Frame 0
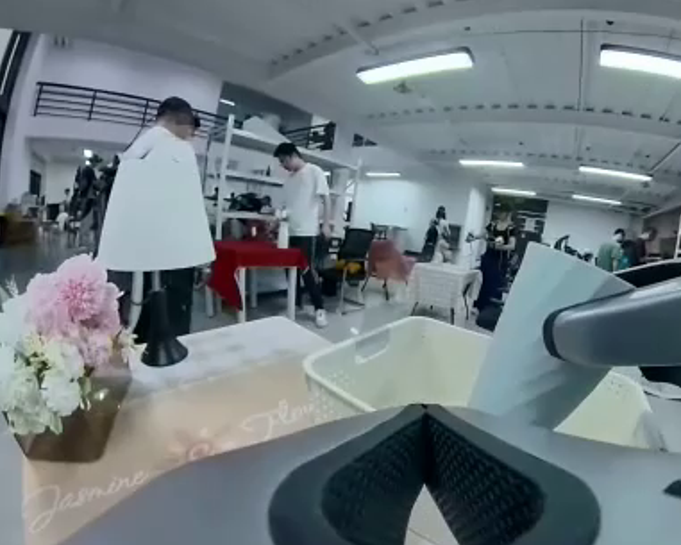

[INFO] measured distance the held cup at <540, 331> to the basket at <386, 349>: 0.301 meters
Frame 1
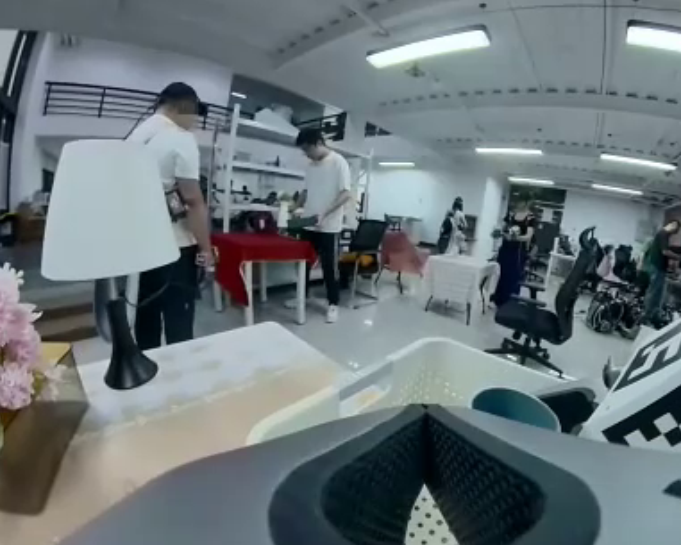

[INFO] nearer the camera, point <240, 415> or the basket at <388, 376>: the basket at <388, 376>
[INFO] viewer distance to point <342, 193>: 2.275 meters
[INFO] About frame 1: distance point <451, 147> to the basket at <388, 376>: 5.343 meters
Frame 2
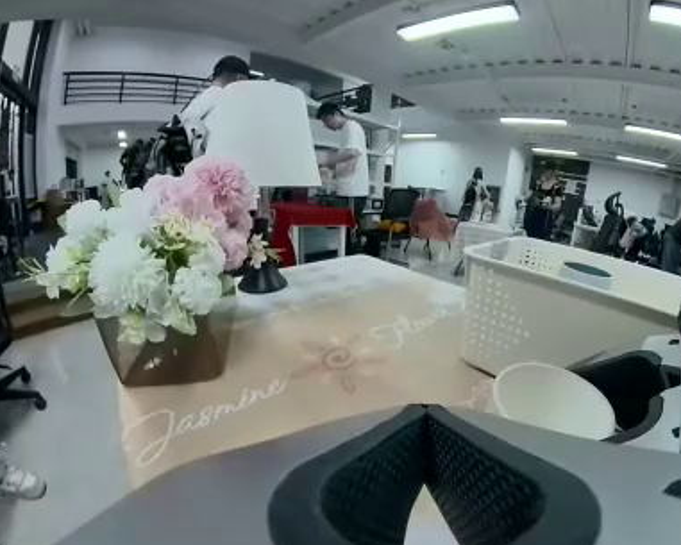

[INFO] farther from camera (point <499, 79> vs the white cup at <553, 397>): point <499, 79>
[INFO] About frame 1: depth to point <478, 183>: 4.360 meters
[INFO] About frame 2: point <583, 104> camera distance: 2.589 meters
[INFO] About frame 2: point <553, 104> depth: 2.983 meters
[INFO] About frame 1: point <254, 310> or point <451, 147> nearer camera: point <254, 310>
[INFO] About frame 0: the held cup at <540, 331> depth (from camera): 0.103 meters
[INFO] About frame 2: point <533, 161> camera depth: 4.034 meters
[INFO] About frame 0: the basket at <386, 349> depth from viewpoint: 0.389 meters
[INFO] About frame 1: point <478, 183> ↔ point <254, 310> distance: 4.208 meters
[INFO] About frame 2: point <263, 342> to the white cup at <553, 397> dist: 0.336 meters
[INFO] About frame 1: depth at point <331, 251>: 2.426 meters
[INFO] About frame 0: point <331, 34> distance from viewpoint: 2.267 meters
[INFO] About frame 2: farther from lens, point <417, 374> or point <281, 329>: point <281, 329>
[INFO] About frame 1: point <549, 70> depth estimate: 1.821 meters
